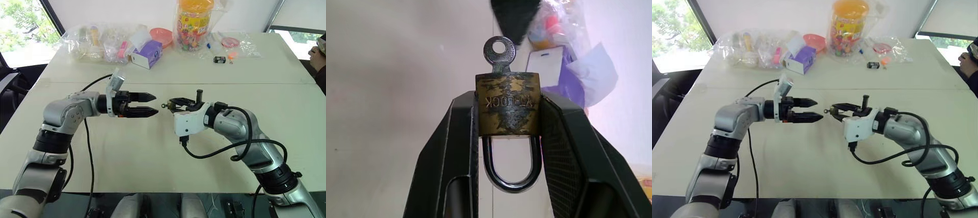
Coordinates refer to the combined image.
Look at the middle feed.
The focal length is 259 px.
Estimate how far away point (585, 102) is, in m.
0.418
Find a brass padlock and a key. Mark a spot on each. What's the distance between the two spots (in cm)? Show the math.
Brass padlock: pixel (507, 104), depth ≈ 9.2 cm
Key: pixel (499, 54), depth ≈ 10.5 cm
Gap across the image ≈ 1.9 cm
Depth gap = 10.5 - 9.2 = 1.3 cm
Straight-line distance = √(gap across the image² + depth gap²) = √(1.9² + 1.3²) = 2.3 cm
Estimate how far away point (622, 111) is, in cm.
61.3
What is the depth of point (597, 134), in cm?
6.7
